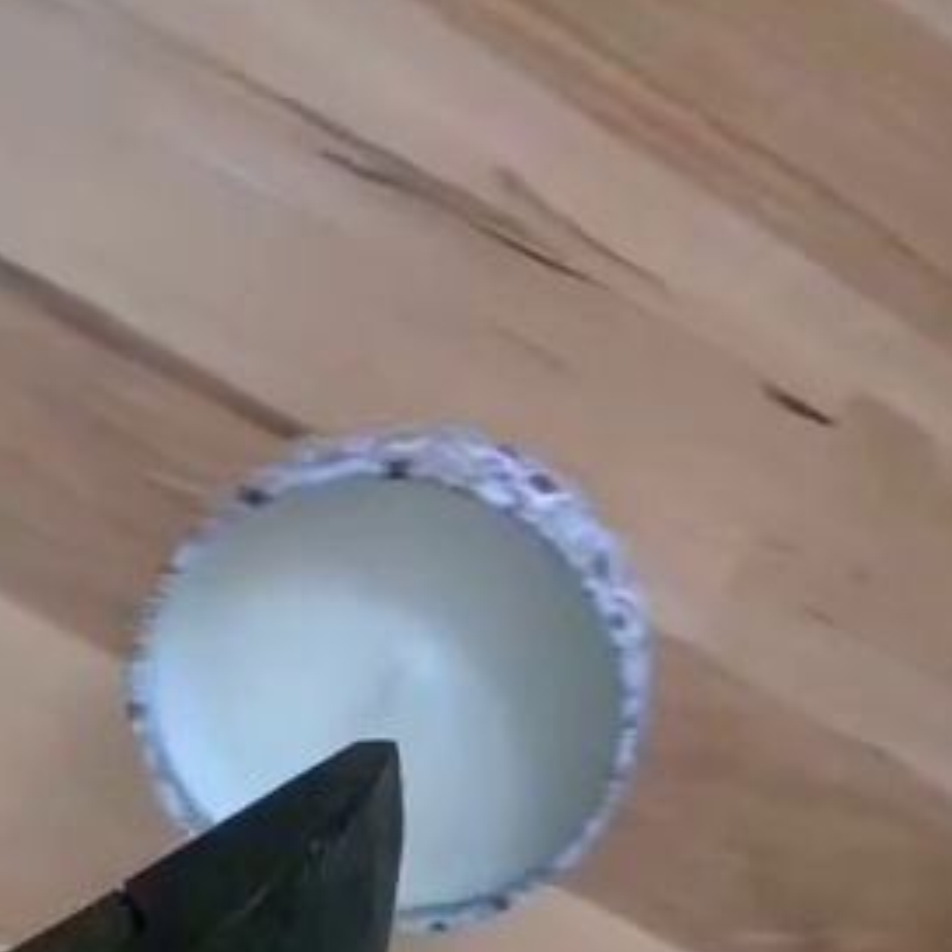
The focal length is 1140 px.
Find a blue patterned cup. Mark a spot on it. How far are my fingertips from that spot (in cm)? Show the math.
Where the fingertips would meet: pixel (714, 782), depth ≈ 10.9 cm
Blue patterned cup: pixel (397, 600), depth ≈ 13.1 cm
Ahead = object depth - fingertip depth = 13.1 - 10.9 = 2.2 cm
Right of the fingertips ≈ -3.4 cm
Down from the fingertips ≈ -1.7 cm
Total distance = √(ahead² + right² + down²) = √(2.2² + (-3.4)² + (-1.7)²) = 4.4 cm
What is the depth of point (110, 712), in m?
0.168
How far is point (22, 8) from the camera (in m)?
0.144
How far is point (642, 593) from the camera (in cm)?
16.6
